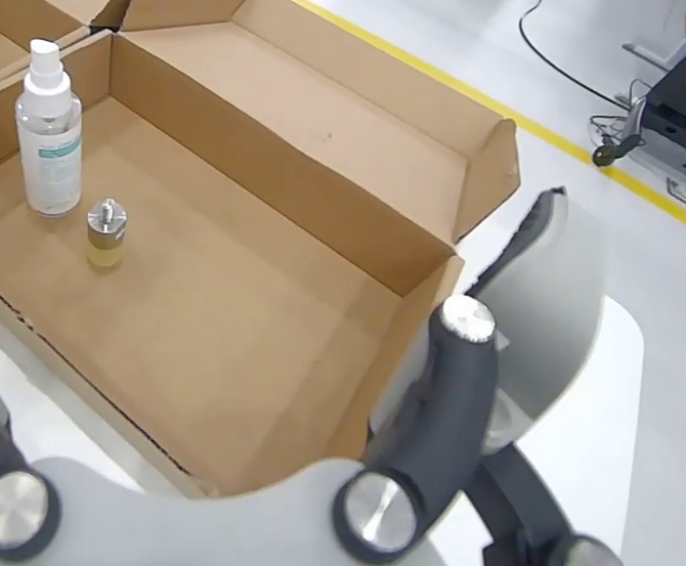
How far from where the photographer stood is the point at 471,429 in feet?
0.274

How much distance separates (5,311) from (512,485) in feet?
0.845

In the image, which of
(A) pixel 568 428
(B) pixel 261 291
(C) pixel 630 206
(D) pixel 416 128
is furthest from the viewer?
(C) pixel 630 206

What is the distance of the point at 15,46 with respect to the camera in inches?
14.84

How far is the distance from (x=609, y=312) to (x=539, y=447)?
0.166m

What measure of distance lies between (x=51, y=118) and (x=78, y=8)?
7.24 inches

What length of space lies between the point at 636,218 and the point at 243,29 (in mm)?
1579

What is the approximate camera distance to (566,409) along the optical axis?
426 millimetres

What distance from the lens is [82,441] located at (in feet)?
0.904

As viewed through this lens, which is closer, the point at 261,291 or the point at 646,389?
the point at 261,291

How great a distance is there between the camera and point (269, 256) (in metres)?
0.383

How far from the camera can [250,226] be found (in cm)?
38.8

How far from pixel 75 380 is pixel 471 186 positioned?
1.131 feet

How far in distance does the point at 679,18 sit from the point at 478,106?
11.637ft

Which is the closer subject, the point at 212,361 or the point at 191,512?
the point at 191,512

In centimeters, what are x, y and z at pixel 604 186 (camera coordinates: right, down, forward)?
(83.8, -31.5, 175.6)

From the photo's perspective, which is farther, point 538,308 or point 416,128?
point 416,128

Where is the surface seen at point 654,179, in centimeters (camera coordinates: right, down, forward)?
(107.4, -36.2, 189.8)

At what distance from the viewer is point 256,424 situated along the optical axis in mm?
321

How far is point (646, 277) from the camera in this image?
157.2 cm

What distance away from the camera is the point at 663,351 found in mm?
1436

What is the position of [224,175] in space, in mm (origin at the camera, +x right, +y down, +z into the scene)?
(-99, -88, 402)

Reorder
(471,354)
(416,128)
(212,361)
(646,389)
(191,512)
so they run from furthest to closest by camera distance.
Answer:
(646,389), (416,128), (212,361), (471,354), (191,512)
